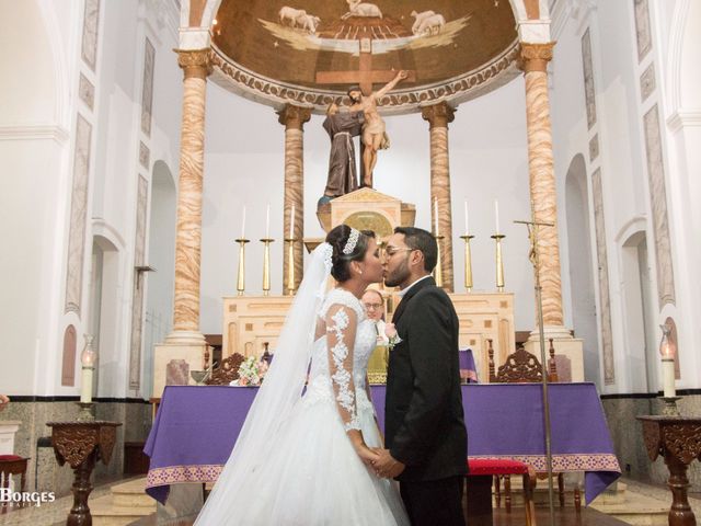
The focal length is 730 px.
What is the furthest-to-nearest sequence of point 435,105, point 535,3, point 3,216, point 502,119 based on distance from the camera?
1. point 502,119
2. point 435,105
3. point 535,3
4. point 3,216

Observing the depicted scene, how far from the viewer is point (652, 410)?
9.42 metres

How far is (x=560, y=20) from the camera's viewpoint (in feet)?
41.7

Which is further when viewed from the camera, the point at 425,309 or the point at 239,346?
the point at 239,346

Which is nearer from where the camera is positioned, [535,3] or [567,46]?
[535,3]

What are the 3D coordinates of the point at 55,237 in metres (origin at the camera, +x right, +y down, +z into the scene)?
(-3.26, -0.28, 8.11)

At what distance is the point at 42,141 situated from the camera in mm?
8203

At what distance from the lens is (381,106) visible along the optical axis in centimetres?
1275

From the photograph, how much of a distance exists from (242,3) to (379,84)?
260 centimetres

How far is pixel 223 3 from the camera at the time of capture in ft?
36.1

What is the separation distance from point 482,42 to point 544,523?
8.42 m

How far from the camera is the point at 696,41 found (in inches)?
318

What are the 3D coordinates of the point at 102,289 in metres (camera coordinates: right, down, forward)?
(-3.62, 0.39, 10.70)

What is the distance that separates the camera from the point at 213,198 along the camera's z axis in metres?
14.5

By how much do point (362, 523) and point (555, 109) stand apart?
11.6 m

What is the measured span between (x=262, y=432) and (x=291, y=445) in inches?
10.5

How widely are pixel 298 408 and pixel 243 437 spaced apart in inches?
17.4

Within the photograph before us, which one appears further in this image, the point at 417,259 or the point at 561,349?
the point at 561,349

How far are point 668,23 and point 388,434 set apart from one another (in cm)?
718

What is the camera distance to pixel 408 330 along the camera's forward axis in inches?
114

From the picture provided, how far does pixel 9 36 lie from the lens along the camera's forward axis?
830cm

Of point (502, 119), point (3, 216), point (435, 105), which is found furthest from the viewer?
point (502, 119)

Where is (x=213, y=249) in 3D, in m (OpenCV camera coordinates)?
(-2.69, -0.27, 14.33)
